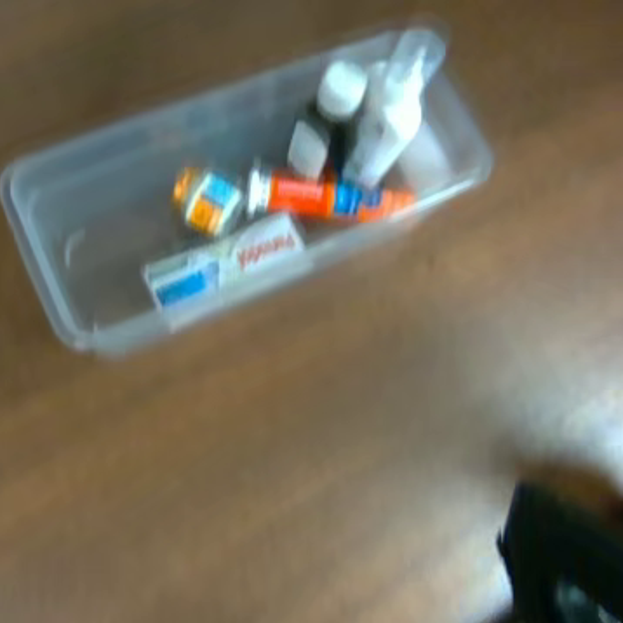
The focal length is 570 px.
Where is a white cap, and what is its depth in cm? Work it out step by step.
Location: (343, 86)
Opposite edges: (330, 119), (352, 63)
Span in pixels = sqrt((352 - 330)^2 + (119 - 63)^2) = 60 px
Real span ≈ 3.9 cm
Distance from the camera = focal length * real span / span in pixels = 570 * 3.9 / 60 = 37.0 cm
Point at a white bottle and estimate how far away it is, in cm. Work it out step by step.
Location: (388, 122)
Opposite edges: (366, 100), (421, 117)
Span in pixels = sqrt((421 - 366)^2 + (117 - 100)^2) = 58 px
Real span ≈ 4.1 cm
Distance from the camera = focal length * real span / span in pixels = 570 * 4.1 / 58 = 40.3 cm
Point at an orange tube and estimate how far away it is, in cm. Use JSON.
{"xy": [312, 199], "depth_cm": 45.6}
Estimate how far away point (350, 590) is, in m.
0.404
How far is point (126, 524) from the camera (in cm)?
40.1
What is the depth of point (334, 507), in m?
0.419
